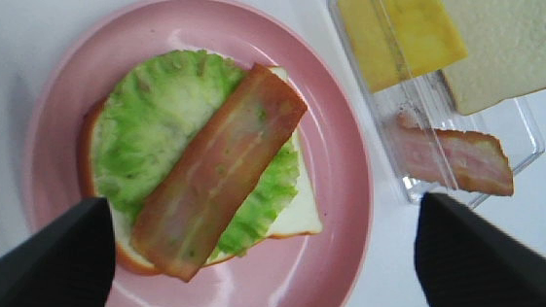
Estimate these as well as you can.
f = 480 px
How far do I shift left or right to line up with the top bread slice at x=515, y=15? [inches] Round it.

8 inches right.

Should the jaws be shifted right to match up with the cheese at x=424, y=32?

Yes.

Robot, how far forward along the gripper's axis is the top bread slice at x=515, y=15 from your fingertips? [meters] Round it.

0.28 meters.

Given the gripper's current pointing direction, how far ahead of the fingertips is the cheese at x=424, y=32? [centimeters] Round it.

21 centimeters.

